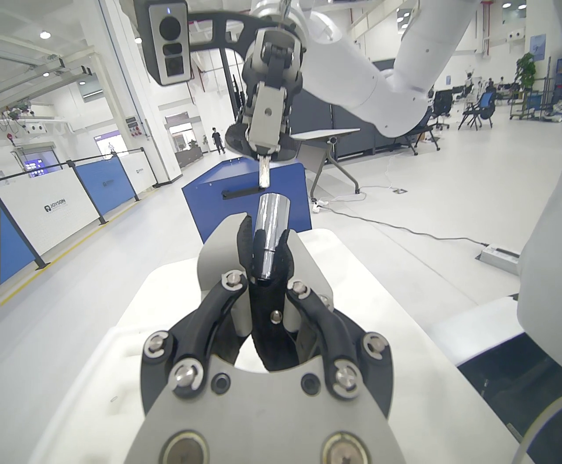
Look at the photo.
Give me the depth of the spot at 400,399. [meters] 0.245 meters
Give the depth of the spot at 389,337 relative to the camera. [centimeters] 32.2 centimeters
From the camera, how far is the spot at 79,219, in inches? 129.3 inches
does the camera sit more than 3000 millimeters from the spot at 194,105 yes
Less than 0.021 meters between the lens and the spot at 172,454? no
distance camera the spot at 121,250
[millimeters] 2451 millimeters
